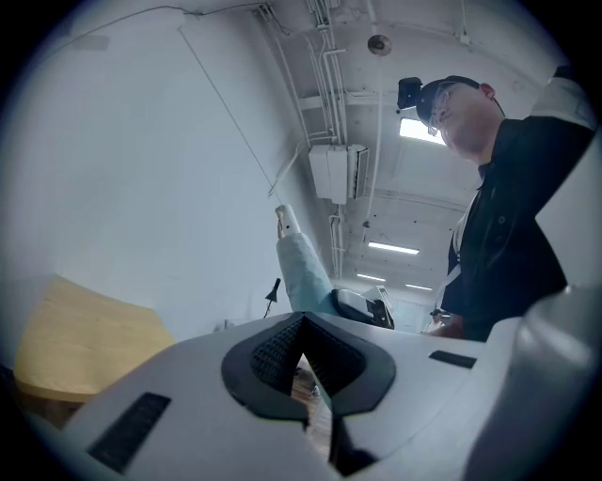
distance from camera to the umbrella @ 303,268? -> Its depth is about 0.181m.
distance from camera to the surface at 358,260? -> Its depth is about 6.149m.
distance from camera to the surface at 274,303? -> Its depth is about 2.000m.
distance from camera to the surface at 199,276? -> Its depth is about 0.889m.
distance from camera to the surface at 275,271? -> Its depth is about 1.939m.
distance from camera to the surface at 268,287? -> Its depth is about 1.834m.
